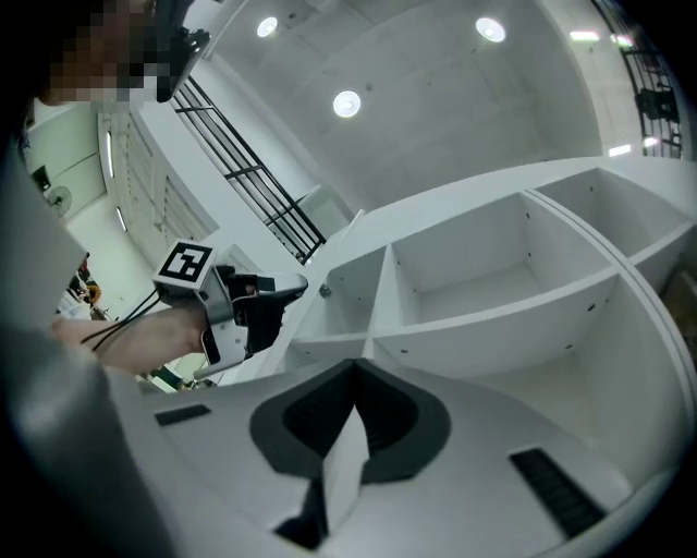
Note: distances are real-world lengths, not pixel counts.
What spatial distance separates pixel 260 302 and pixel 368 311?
570 mm

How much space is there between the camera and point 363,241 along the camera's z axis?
4.951 ft

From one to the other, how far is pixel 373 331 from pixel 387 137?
15.216ft

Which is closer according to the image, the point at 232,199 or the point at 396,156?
the point at 232,199

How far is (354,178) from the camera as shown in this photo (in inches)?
163.30

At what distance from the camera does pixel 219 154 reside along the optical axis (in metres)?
1.545

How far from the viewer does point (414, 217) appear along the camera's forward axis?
118.9 centimetres

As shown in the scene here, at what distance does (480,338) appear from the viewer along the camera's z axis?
20.0 cm

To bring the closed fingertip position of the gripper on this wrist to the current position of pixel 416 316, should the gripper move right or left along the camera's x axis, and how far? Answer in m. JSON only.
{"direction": "right", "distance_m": 0.206}

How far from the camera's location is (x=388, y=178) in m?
3.990

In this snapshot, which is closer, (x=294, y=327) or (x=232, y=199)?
(x=294, y=327)

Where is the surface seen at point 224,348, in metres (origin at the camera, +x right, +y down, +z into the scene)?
(-0.131, 0.072, 0.136)

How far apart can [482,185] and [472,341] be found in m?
1.254

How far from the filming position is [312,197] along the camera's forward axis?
352.9cm

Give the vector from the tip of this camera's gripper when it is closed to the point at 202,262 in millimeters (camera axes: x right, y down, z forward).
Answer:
(-157, -70, 35)

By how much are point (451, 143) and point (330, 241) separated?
3.799 meters

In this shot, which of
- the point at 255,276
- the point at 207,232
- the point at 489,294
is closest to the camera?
the point at 255,276

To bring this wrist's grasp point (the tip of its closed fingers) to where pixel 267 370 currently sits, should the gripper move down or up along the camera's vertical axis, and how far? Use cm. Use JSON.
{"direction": "down", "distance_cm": 18.2}

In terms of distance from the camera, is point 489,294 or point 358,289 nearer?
point 489,294

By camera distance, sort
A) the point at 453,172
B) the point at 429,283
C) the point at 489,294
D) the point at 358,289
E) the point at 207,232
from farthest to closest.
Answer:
1. the point at 453,172
2. the point at 207,232
3. the point at 358,289
4. the point at 429,283
5. the point at 489,294

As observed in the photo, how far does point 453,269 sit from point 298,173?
368.6cm

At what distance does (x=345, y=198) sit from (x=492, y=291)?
381.7cm

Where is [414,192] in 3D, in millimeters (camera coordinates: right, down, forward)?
(1697, -2354, 4104)

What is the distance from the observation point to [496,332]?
185mm

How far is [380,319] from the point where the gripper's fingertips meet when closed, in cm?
21.0

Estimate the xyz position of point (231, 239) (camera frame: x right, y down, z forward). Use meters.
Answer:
(-1.201, -0.380, 1.395)

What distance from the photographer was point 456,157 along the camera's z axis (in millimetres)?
3106
